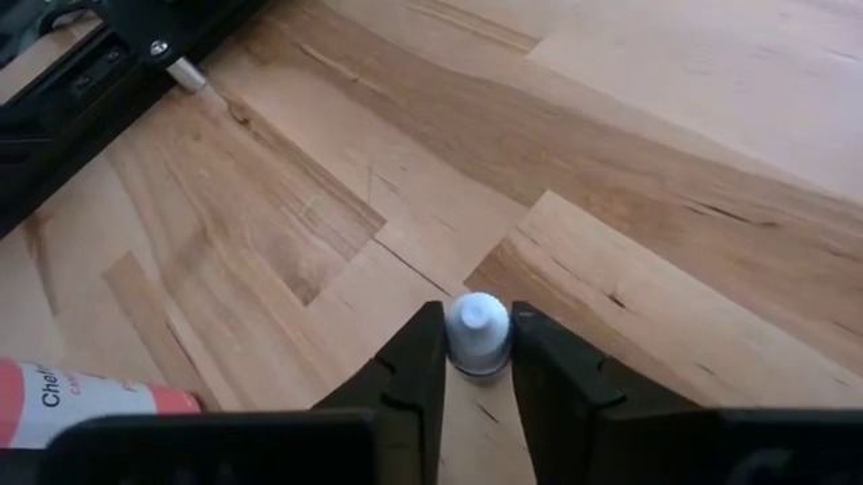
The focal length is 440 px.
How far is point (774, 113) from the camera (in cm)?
13.9
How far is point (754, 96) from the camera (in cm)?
14.3
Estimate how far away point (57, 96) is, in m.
0.235
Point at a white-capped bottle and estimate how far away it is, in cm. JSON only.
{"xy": [478, 330], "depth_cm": 9.3}
